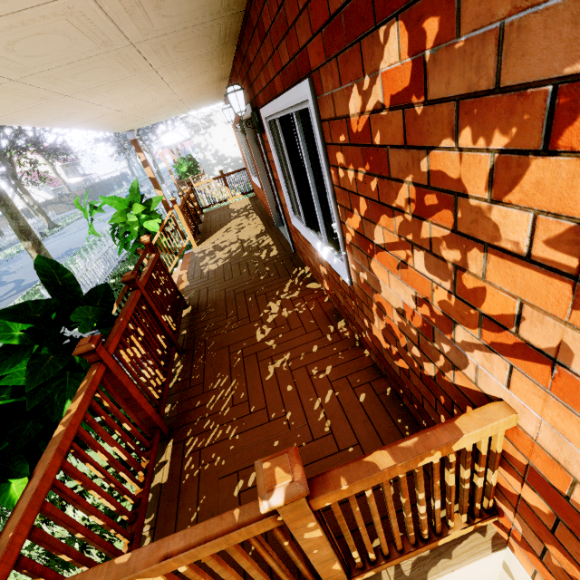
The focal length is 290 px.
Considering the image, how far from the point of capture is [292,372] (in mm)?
2676

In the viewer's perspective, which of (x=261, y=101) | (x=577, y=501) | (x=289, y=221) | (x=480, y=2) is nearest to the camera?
(x=480, y=2)

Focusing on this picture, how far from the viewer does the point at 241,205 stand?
920 centimetres

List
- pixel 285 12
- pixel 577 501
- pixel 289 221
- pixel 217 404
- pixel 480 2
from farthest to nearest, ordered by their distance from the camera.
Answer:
1. pixel 289 221
2. pixel 217 404
3. pixel 285 12
4. pixel 577 501
5. pixel 480 2

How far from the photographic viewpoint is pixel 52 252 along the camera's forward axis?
57.3 ft

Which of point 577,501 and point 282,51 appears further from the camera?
point 282,51

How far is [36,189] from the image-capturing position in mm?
44781

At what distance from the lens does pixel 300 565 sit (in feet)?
3.81

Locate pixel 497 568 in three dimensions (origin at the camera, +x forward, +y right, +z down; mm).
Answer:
(1519, 1089, 1459)

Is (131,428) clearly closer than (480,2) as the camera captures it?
No

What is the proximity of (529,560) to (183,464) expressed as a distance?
2068 mm

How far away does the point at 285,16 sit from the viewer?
5.52 ft

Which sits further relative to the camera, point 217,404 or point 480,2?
point 217,404

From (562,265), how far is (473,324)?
422 millimetres

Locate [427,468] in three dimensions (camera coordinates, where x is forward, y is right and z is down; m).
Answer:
(1.73, 0.82, 1.06)

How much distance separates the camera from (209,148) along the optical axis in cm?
1611

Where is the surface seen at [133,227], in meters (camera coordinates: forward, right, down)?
(6.35, -3.42, -1.38)

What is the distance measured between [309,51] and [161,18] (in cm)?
142

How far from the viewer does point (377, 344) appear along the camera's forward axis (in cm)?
226

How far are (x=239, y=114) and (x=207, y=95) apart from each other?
12.2 feet

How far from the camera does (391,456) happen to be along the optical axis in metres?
0.96

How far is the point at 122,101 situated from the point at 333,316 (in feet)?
14.8

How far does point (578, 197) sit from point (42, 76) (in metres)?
3.68
